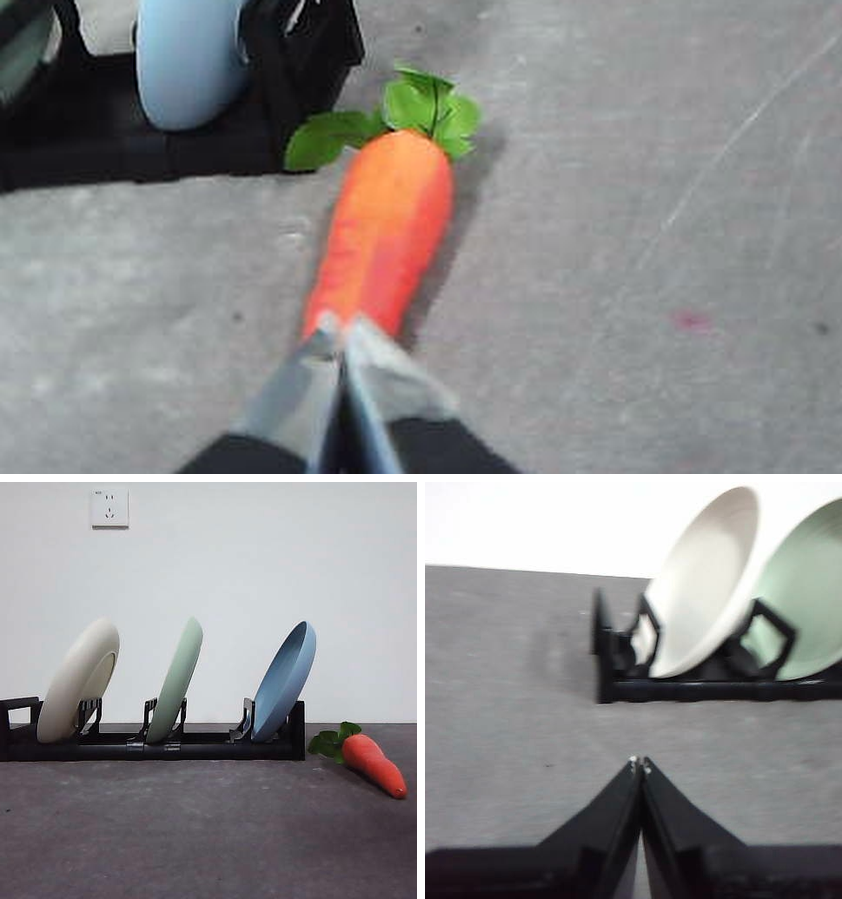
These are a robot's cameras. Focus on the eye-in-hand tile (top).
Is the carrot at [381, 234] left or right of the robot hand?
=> I'd say right.
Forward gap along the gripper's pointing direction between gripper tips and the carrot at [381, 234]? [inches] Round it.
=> Estimated 7 in.
